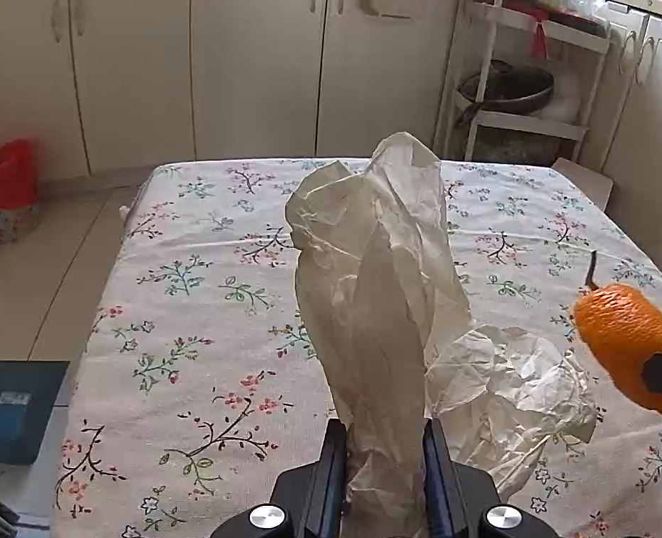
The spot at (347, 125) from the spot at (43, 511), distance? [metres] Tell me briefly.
Just about 1.23m.
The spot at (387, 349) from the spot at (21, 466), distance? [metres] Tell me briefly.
Just about 0.80m.
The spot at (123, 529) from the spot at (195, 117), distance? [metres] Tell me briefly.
Just about 1.24m.
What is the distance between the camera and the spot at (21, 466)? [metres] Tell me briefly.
I'd say 0.57m.
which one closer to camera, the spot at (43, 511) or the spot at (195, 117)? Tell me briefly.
The spot at (43, 511), it seems.
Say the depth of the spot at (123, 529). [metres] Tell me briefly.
Maybe 0.16m.
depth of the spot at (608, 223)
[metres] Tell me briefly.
That's 0.42m.
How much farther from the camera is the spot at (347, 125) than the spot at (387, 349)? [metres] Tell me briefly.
It's 1.19m farther away.
